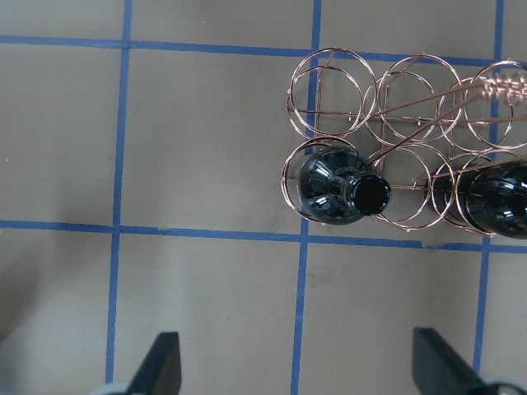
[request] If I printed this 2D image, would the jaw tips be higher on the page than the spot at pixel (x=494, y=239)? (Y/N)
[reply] N
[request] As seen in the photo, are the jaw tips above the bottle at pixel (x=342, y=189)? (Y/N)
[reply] N
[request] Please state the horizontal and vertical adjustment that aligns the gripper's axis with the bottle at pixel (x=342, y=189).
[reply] 4.0 centimeters to the right, 5.5 centimeters up
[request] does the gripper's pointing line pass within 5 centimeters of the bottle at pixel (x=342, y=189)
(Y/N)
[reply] N
